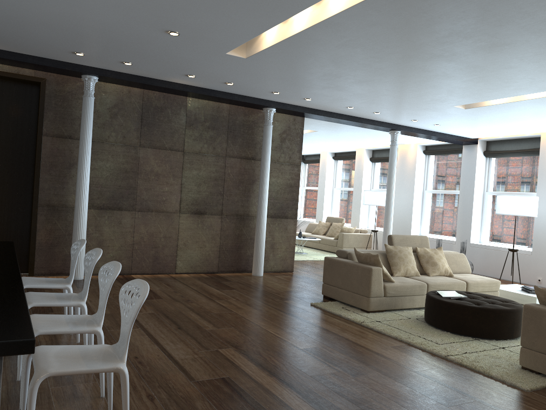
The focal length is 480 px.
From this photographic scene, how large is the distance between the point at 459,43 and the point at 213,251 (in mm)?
5066

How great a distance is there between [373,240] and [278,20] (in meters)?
9.89

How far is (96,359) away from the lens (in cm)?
252

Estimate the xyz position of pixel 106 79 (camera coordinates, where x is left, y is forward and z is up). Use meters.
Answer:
(2.41, 6.91, 1.81)

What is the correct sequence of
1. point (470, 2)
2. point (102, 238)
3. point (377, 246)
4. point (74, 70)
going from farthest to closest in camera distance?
point (377, 246)
point (102, 238)
point (74, 70)
point (470, 2)

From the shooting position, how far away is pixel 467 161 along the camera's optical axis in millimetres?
10973

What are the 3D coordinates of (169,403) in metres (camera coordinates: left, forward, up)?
(0.66, 3.05, -1.26)

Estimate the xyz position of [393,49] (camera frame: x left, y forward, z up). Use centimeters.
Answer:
(-127, 503, 163)

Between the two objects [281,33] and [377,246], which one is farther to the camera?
[377,246]

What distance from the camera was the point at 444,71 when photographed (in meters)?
5.67

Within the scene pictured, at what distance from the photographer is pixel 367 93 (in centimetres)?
707

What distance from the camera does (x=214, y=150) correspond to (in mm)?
8083

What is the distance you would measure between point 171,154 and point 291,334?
13.2 ft

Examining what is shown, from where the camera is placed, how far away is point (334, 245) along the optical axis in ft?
41.7

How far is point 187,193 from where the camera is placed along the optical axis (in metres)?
7.88

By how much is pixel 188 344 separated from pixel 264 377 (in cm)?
94

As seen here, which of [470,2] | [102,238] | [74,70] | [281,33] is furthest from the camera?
[102,238]

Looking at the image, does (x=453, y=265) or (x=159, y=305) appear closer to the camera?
(x=159, y=305)

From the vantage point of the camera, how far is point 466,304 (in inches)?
205

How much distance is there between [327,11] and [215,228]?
4.64 meters

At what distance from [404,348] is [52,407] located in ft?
10.3

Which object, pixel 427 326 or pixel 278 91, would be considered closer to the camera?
pixel 427 326

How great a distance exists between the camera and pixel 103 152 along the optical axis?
23.6 ft
